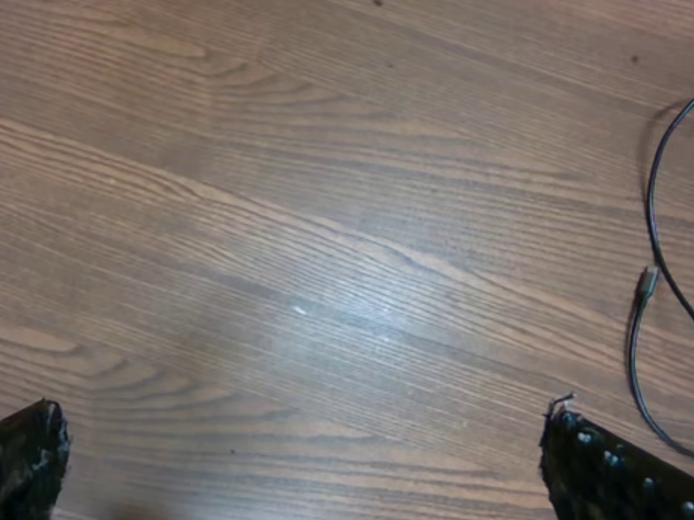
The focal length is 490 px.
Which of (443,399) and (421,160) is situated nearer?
(443,399)

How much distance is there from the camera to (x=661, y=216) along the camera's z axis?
49.2 centimetres

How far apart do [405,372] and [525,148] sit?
9.51 inches

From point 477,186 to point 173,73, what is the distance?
0.978 feet

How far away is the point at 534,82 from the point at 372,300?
0.893 ft

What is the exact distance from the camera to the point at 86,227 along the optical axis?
0.40 m

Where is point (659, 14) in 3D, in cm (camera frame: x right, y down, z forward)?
(32.6, -25.7, 53.2)

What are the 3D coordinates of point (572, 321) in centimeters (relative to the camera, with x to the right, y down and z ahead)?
(20.3, 5.6, 45.9)

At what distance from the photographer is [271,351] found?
0.41m

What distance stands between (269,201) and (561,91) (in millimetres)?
309

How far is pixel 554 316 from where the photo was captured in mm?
457

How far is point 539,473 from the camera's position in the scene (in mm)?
432

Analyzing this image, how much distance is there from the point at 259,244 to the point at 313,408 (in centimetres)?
14.7

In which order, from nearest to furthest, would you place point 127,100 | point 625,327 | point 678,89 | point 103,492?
1. point 103,492
2. point 127,100
3. point 625,327
4. point 678,89

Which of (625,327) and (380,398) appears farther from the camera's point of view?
(625,327)

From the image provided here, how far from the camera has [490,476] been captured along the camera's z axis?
425 mm

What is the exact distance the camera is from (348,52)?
46.8cm

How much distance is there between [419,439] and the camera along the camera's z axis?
0.42 m

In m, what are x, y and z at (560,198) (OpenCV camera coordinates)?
(0.200, -0.058, 0.478)

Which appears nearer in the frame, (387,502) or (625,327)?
(387,502)

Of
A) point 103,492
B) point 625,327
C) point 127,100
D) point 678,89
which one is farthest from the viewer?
point 678,89

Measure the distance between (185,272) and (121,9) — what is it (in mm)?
255

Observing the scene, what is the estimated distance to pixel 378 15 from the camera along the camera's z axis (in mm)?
479
